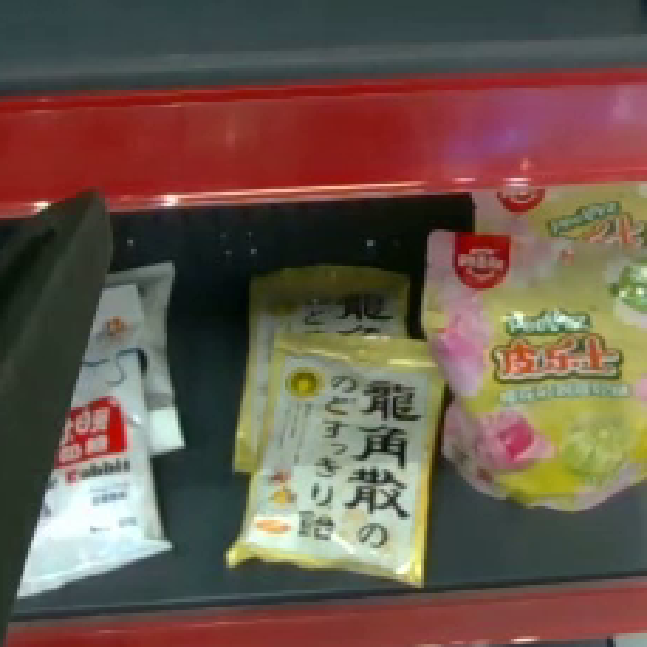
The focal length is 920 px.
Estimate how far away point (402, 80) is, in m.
0.32
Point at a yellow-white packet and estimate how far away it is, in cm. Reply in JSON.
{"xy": [340, 490], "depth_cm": 66.5}
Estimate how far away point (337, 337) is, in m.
0.75
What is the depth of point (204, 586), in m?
0.63
